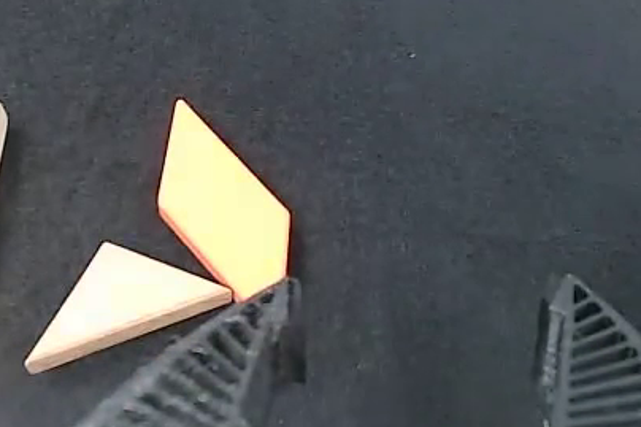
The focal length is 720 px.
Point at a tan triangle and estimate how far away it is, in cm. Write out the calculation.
Position in the image: (119, 303)
Opposite edges: (98, 248), (131, 339)
Size in the image = √((131 − 98)² + (339 − 248)²) = 97 px
Real size ≈ 2.4 cm
Depth = focal length × real size / size in the image = 720 × 2.4 / 97 = 17.8 cm
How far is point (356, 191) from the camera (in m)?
0.20
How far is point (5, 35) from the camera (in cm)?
20.9
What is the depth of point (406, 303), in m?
0.18
